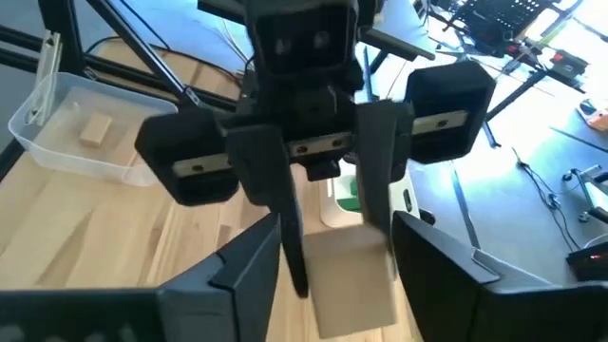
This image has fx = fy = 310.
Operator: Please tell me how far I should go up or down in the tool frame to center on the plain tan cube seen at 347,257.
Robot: 1.4 cm down
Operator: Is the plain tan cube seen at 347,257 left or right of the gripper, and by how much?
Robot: 0.3 cm to the right
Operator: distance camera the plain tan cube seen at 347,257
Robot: 11.3 cm
